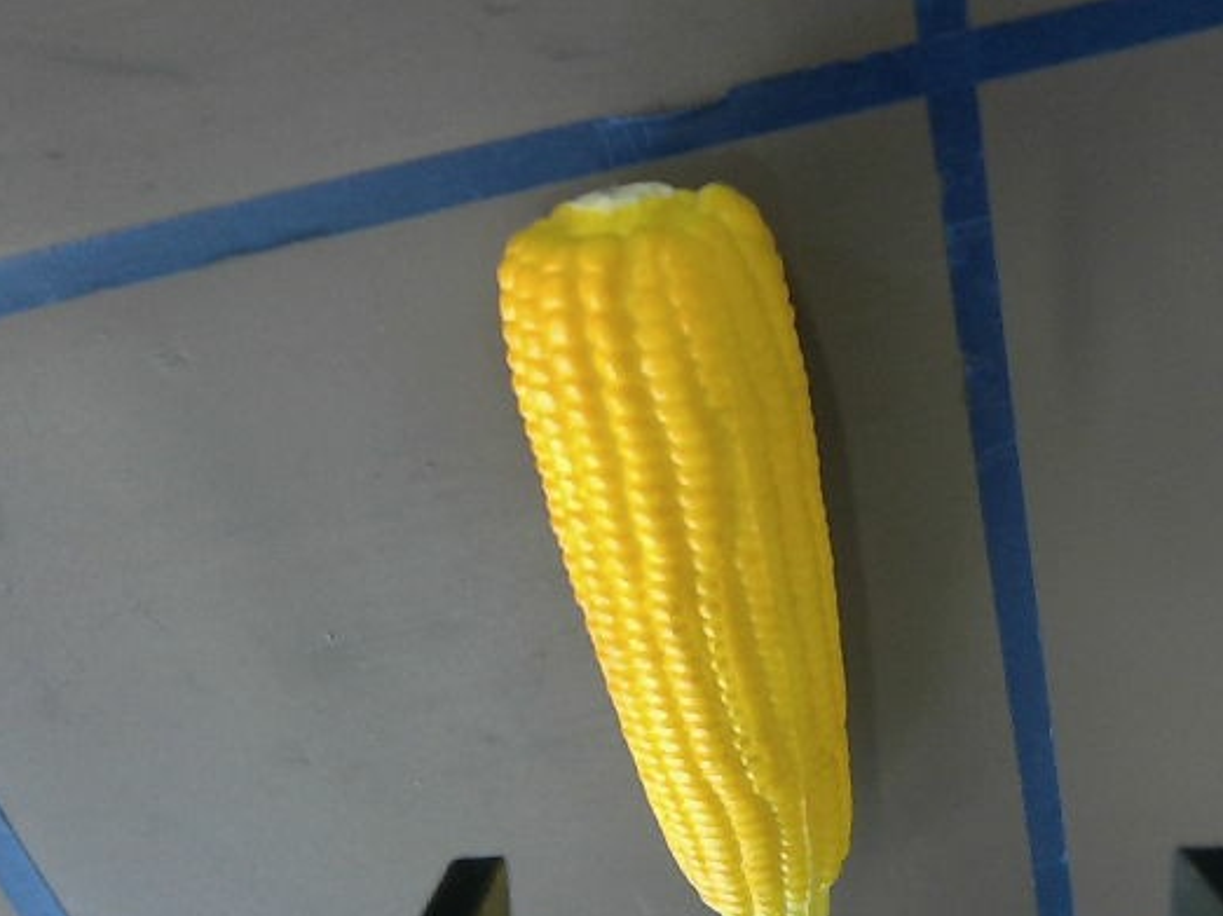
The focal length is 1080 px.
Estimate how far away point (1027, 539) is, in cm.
24.6
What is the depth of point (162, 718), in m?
0.238
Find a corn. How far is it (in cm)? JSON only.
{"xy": [659, 380], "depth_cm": 17.5}
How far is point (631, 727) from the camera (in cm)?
21.1
